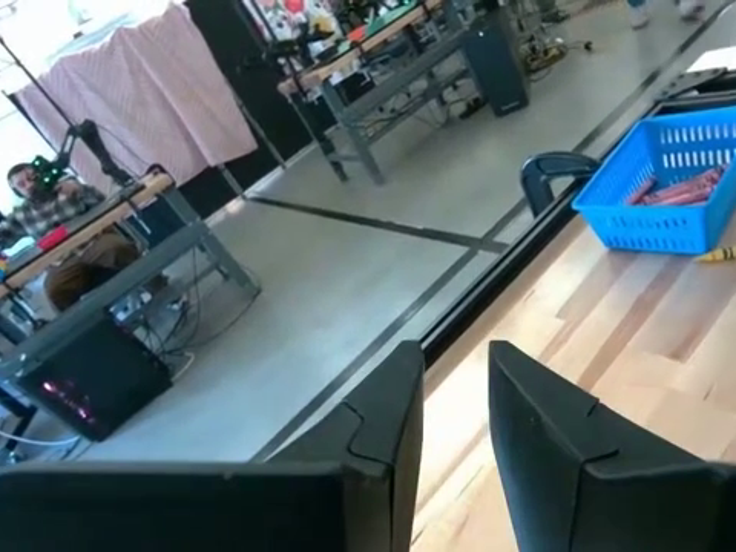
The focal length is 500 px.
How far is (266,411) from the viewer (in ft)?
6.867

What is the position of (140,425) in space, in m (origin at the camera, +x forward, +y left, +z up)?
(2.547, 1.118, -0.740)

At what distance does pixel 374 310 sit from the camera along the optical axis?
2263 mm

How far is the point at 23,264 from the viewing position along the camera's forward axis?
261.0 centimetres

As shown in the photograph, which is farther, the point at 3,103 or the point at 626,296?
the point at 3,103

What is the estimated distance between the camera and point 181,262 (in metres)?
3.372

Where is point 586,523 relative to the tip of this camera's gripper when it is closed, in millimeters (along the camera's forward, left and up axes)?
(-52, -5, -9)

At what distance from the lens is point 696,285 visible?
0.353 meters

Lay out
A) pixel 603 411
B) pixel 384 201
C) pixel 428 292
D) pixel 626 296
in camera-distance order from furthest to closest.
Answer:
1. pixel 384 201
2. pixel 428 292
3. pixel 626 296
4. pixel 603 411

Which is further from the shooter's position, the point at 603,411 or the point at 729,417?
the point at 729,417

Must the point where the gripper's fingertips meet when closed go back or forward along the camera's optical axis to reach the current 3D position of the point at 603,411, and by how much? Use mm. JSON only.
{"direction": "back", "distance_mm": 40}

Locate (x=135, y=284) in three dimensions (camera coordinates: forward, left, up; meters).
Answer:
(2.783, 1.239, -0.046)

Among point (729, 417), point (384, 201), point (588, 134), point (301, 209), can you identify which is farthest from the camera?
point (301, 209)

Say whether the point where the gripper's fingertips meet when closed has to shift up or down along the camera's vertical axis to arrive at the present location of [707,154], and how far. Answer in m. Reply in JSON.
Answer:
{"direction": "up", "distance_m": 0.135}

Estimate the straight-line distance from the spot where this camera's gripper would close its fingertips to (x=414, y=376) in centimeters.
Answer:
2.7

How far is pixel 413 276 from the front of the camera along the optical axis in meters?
2.314

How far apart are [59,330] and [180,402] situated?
0.683 m

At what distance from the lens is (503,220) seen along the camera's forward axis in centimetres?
229.5

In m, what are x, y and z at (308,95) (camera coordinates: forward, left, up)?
(3.710, 0.425, 1.324)

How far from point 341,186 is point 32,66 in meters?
2.489

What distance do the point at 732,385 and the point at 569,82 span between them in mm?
3477

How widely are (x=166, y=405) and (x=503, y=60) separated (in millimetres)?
2898

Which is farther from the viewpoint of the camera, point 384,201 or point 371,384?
point 384,201

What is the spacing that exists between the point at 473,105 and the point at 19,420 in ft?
11.835

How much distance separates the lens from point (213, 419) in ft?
7.371

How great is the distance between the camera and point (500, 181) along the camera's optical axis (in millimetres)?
2635

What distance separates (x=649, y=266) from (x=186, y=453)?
216.1cm
